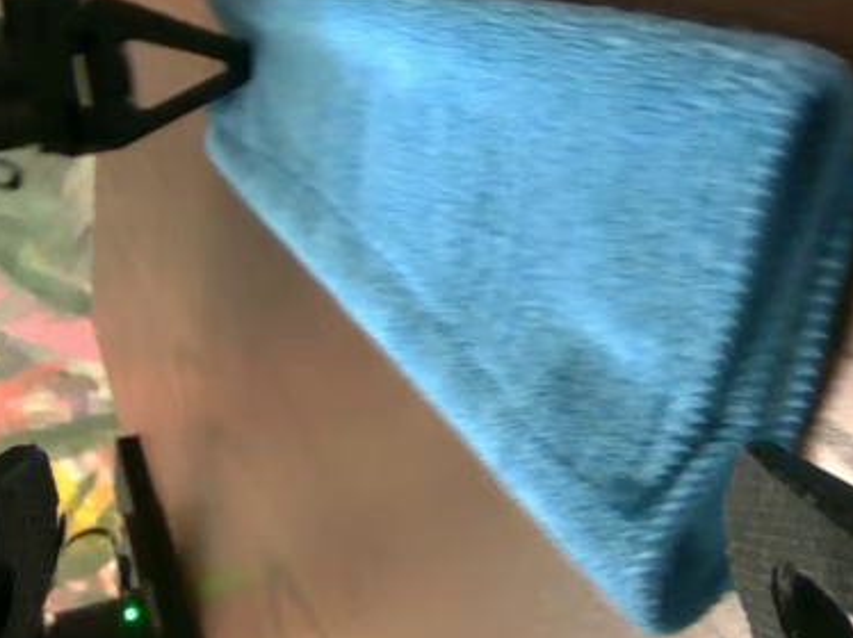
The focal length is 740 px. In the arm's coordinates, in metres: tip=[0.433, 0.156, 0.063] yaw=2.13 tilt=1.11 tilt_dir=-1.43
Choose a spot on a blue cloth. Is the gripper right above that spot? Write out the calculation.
Blue cloth: at (562, 181)
Spot straight below the gripper: (665, 438)
Gap right in the picture: about -0.031 m
Gap up in the picture: about 0.042 m
Picture right, in the arm's axes = (cos(yaw), sin(yaw)) = (cos(2.13), sin(2.13)) = (-0.531, 0.848)
Picture up, in the arm's axes = (-sin(yaw), cos(yaw)) = (-0.848, -0.531)
Move = gap right * picture right + gap up * picture up = -0.031 * (-0.531, 0.848) + 0.042 * (-0.848, -0.531) = (-0.019, -0.049) m
New position = tip + move = (0.433, 0.156) + (-0.019, -0.049) = (0.414, 0.107) m
Length of the move = sqrt((-0.019)^2 + (-0.049)^2) = 0.053 m
Lined up (within 0.02 m)? 0.053 >= 0.02, so no
